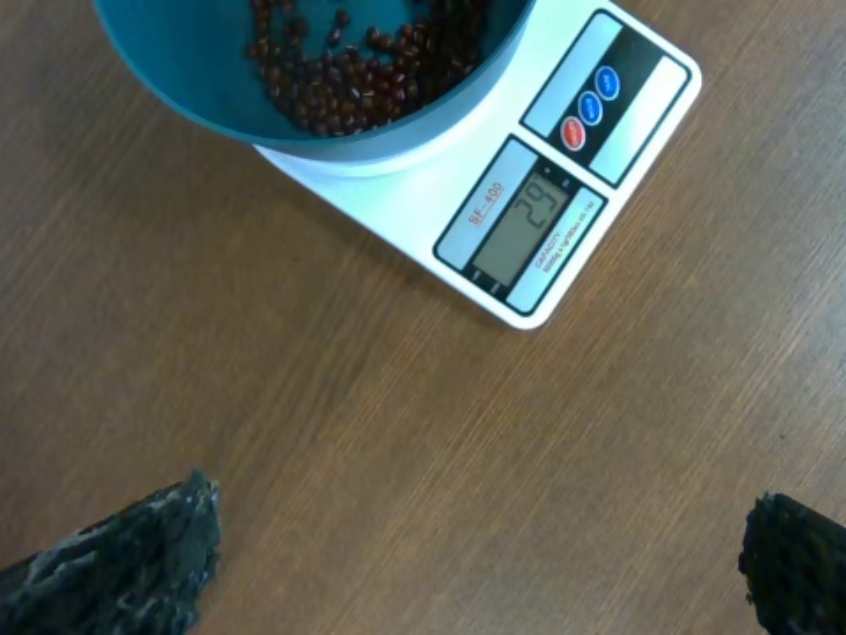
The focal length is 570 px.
Query: how far forward along the approach axis is the display relative to the finger tips
No need to be exact.
Result: About 188 millimeters
Query: how far forward along the approach axis is the white scale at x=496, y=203 relative to the finger tips
No need to be exact.
Result: About 194 millimeters
Query: What is the lateral distance, with direction, from the gripper tips to the display? No need to be exact.
Result: Right: 13 millimeters
